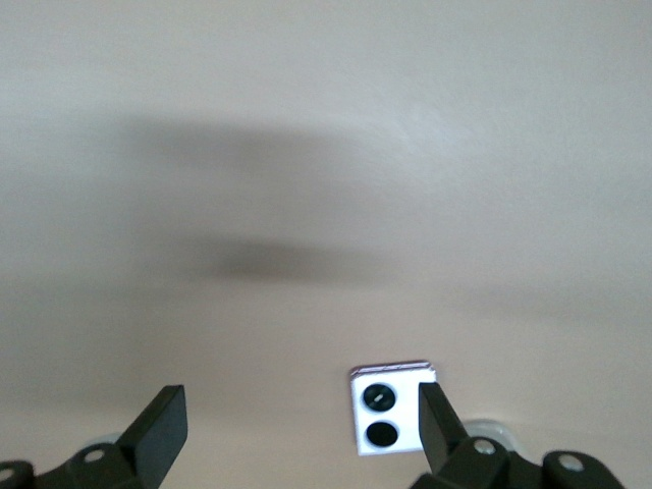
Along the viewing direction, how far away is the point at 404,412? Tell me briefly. Close to 360 mm.
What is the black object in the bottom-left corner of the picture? A gripper finger.
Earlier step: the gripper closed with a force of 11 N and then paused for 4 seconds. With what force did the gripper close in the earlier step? The gripper closed with a force of 11 N.
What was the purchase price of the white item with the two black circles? The photo cannot show that.
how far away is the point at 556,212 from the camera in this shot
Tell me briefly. 330 mm or so.
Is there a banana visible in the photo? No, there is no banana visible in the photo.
